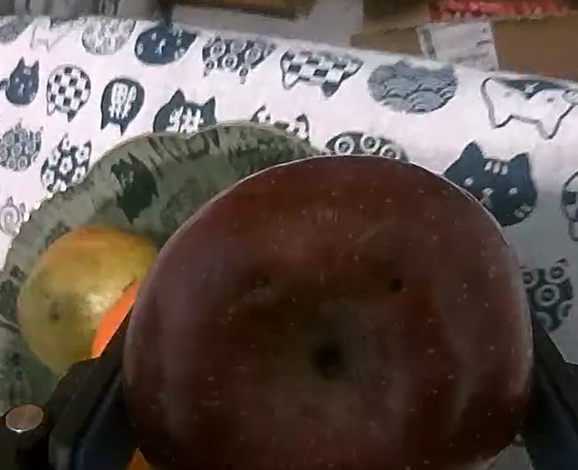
What's the extra depth of the surface at (559, 89) beyond the dark red apple at (328, 352)?
13.6 centimetres
Answer this for the image: the surface at (94, 218) closer to the camera than the surface at (514, 397)? Yes or no?
no
Depth-wise, the surface at (514, 407) or the surface at (575, 346): which comes first?
the surface at (514, 407)
please estimate depth for the surface at (476, 392)
7.2 centimetres
The surface at (92, 286) is how far from the camera?
20.5 centimetres
